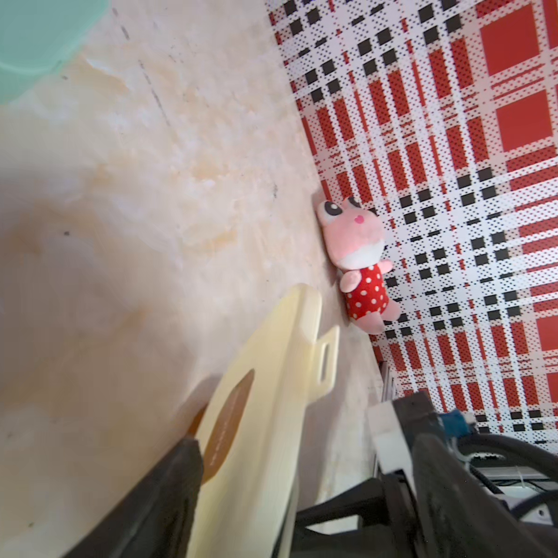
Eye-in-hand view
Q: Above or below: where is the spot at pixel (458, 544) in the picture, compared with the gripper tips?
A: In the picture, the spot at pixel (458, 544) is below the gripper tips.
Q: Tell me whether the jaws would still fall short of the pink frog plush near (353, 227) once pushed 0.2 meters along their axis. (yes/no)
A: yes
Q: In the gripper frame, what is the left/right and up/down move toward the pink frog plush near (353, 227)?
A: Shift 6.8 centimeters right and 5.7 centimeters down.
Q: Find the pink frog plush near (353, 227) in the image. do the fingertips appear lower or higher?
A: In the image, the fingertips appear lower than the pink frog plush near (353, 227).
